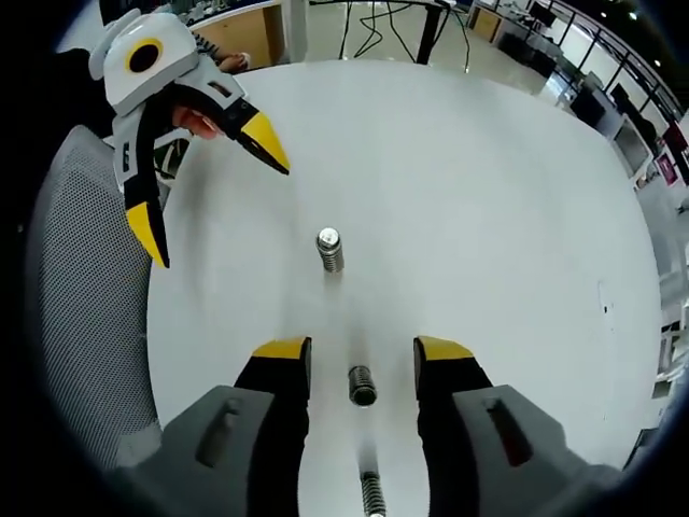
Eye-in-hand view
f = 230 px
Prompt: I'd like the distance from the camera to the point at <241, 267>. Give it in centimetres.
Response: 18.5

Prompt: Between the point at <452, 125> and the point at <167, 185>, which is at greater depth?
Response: point at <452, 125>

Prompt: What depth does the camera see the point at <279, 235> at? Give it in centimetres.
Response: 19.8

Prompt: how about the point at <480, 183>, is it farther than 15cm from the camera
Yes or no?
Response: Yes.

